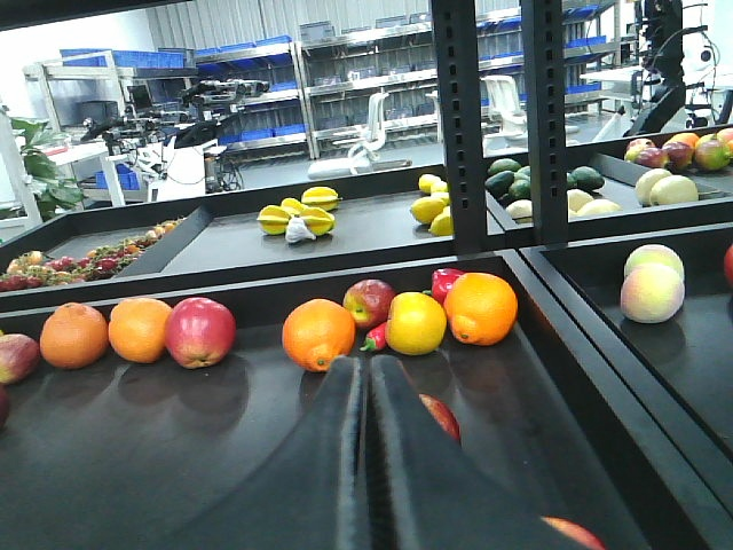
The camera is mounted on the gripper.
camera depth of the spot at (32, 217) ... 63 in
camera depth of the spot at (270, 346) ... 33 in
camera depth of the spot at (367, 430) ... 4 in
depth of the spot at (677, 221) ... 37 in
